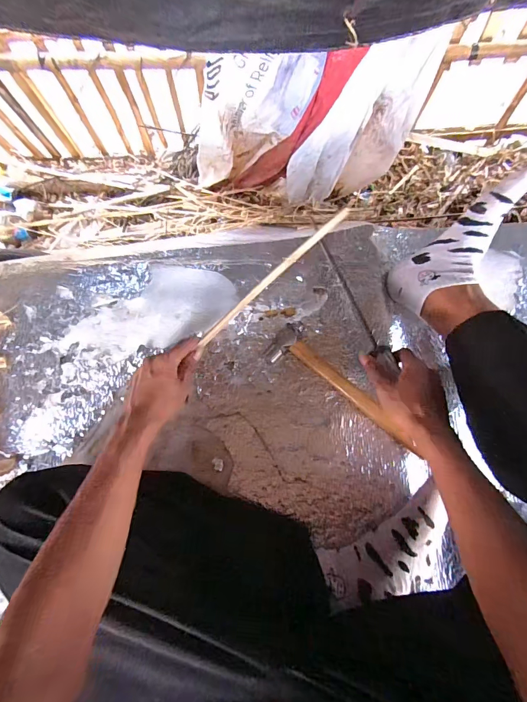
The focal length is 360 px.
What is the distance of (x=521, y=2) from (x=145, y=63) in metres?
0.83

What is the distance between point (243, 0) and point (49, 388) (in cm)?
72.5

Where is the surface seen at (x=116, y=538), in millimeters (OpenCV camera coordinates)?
(-142, 181, 347)

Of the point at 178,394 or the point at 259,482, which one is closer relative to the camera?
the point at 178,394

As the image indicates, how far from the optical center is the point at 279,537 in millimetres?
480

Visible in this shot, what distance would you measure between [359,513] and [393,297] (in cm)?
32.2

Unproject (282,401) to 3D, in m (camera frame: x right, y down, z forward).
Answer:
(0.028, 0.074, 0.528)

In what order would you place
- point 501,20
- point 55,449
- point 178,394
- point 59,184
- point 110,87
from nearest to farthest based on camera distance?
point 178,394
point 55,449
point 501,20
point 110,87
point 59,184

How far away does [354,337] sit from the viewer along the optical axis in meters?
0.55

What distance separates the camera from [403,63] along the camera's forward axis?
2.775ft

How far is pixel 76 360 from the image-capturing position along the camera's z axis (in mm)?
501

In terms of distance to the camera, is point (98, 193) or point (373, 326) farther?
point (98, 193)

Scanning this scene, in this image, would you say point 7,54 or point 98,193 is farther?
point 98,193

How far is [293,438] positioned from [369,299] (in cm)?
24.6

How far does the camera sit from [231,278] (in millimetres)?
568

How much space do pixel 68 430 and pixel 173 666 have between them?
314 mm

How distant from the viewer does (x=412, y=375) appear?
0.43m

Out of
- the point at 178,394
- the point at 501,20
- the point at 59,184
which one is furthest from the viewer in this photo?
the point at 59,184

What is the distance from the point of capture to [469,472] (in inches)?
13.75

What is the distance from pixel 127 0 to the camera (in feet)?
1.99

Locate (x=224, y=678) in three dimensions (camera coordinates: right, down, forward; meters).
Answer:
(-0.038, 0.319, 0.351)

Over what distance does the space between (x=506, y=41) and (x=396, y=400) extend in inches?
41.27

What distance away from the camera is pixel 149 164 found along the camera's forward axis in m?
1.27
